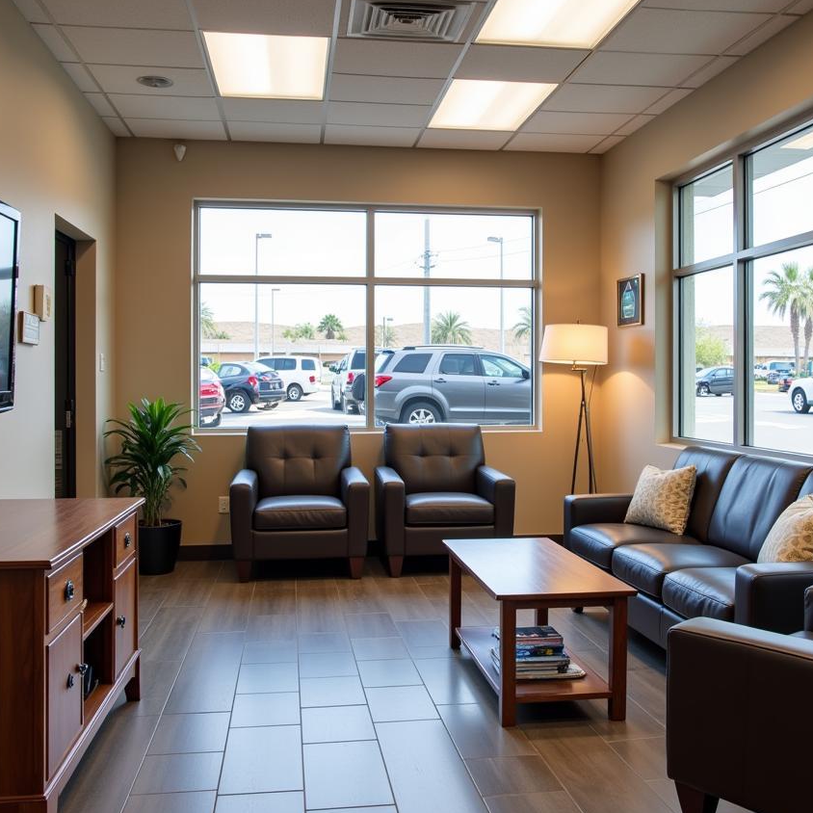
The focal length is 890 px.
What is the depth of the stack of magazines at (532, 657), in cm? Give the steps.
Edge pixels: (492, 633), (585, 675)
True span ≈ 36.9 cm
Span in pixels = √((585 − 492)² + (675 − 633)²) = 102 px
Depth = focal length × true span / span in pixels = 890 × 36.9 / 102 = 322.0 cm
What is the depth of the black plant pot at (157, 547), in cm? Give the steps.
Edge pixels: (162, 520), (162, 575)
True span ≈ 33.2 cm
Span in pixels = 575 − 520 = 55 px
Depth = focal length × true span / span in pixels = 890 × 33.2 / 55 = 537.2 cm
